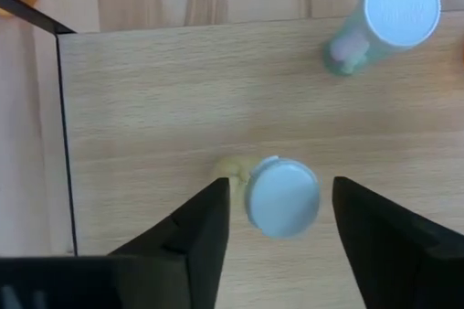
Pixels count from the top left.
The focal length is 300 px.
**Question:** A lid slides in horizontally and hides the white-capped pale bottle located at (282, 197) only after hiding the greenish bottle located at (385, 21). From which side of the image does it enter: right or left? Answer in JSON.
**Answer:** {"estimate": "right"}

**Question:** In the horizontal range covered by the white-capped pale bottle located at (282, 197) and the greenish bottle located at (385, 21), is the greenish bottle located at (385, 21) at the right or left end? Answer in JSON.
**Answer:** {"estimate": "right"}

